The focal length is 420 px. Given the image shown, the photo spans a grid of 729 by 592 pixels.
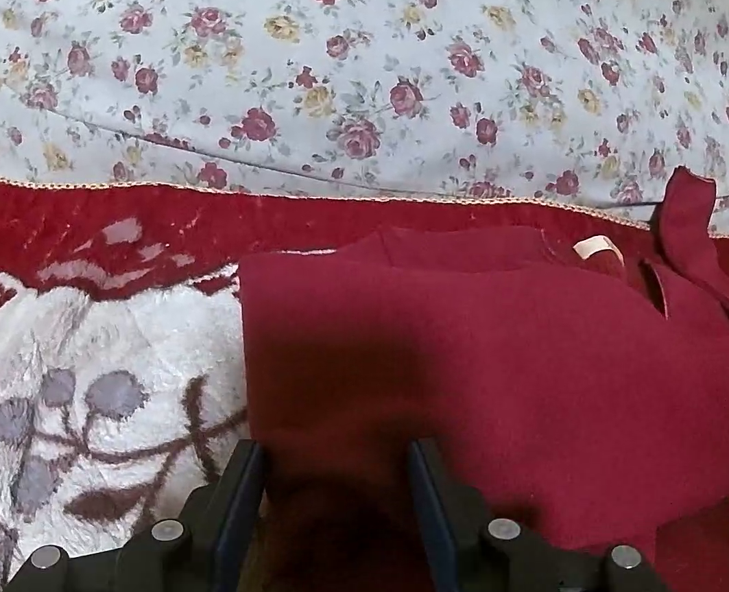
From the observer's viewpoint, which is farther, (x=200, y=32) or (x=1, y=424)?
(x=200, y=32)

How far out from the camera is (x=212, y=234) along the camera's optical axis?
248mm

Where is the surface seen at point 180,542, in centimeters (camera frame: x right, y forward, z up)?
(-3.5, 6.5, -4.7)

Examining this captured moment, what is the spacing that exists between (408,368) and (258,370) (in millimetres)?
52

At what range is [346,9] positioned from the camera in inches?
10.34

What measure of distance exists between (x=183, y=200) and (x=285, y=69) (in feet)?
0.40

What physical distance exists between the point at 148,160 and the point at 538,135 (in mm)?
310

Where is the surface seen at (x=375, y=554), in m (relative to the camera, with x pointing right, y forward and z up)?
(0.004, 0.108, -0.076)

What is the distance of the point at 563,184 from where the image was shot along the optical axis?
333 mm

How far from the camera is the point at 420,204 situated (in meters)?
0.32

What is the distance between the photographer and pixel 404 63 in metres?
0.28

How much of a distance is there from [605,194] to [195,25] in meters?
0.37

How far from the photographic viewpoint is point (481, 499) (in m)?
0.09

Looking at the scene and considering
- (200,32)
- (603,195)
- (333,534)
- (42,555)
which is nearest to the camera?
(42,555)

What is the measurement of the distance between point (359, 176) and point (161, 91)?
166mm

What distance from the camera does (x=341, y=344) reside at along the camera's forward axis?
5.80 inches

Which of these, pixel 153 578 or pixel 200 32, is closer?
pixel 153 578

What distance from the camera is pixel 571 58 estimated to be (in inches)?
11.61

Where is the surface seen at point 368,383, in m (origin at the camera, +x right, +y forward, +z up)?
(0.001, 0.138, -0.029)

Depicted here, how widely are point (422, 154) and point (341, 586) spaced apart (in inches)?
11.35

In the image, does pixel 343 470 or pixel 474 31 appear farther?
pixel 474 31

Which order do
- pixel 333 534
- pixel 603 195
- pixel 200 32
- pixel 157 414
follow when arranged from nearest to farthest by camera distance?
pixel 333 534 < pixel 157 414 < pixel 200 32 < pixel 603 195

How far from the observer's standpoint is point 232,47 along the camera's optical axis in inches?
10.27
